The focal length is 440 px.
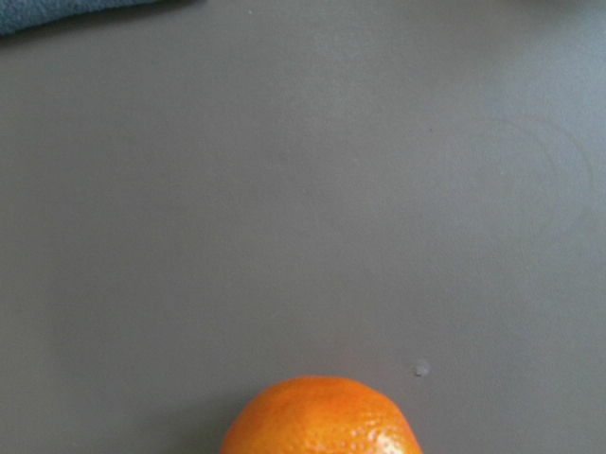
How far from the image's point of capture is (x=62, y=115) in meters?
0.19

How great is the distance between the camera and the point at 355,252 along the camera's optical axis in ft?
0.60

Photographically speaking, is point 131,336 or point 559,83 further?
point 559,83

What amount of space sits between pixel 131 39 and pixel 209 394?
0.16 metres

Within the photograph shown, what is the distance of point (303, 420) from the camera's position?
12.7 cm

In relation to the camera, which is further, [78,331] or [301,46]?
[301,46]

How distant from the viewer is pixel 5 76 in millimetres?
191

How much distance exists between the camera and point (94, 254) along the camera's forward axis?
0.594ft

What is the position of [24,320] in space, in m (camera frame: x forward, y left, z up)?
(0.176, 0.113, -0.038)

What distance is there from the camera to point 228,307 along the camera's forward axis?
0.589ft

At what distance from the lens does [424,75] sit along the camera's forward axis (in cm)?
19.7

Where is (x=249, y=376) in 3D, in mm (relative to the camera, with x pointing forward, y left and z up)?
(176, 22, -61)

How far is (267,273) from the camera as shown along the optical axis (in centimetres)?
18.2

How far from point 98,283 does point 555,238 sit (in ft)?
0.63

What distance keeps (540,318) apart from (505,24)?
0.438ft

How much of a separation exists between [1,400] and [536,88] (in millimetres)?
261

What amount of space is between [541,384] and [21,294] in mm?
215

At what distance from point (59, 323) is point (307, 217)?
11.0cm

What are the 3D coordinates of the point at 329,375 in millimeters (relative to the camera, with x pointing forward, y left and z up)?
(177, -10, -60)

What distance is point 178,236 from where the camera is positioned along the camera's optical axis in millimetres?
183
